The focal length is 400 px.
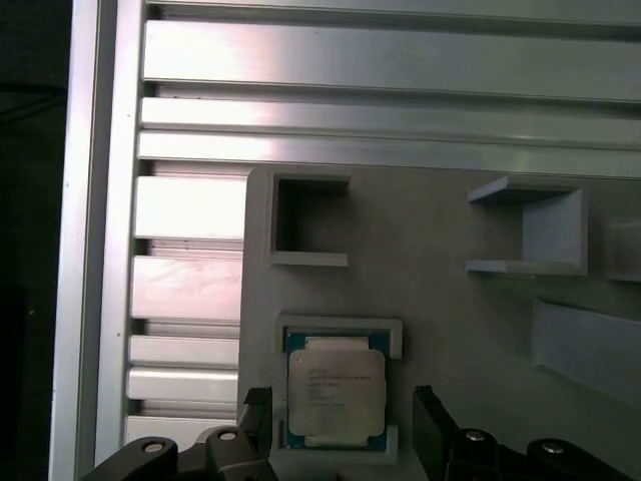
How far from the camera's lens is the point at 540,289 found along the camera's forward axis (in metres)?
0.193

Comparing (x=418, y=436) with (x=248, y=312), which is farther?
(x=248, y=312)

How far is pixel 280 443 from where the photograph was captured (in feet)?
0.587

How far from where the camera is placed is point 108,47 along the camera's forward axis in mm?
201

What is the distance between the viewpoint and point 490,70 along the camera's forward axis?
0.662ft

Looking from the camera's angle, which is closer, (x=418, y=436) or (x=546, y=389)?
(x=418, y=436)

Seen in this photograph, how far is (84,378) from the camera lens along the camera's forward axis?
0.197 m

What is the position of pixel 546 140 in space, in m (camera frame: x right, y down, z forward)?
(0.117, -0.053, 0.202)

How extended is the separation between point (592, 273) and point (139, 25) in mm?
258

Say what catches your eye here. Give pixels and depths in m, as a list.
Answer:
- cpu [336,392]: 0.175 m

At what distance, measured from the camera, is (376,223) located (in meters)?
0.193

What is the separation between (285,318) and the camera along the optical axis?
181 mm

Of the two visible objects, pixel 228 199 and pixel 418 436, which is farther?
pixel 228 199

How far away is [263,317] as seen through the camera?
19.1 centimetres

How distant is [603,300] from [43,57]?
4.354 ft

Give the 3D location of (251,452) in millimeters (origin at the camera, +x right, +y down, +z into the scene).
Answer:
(-17, 52, 99)

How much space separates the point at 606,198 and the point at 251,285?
18.0 centimetres

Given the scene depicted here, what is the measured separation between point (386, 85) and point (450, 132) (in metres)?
0.040
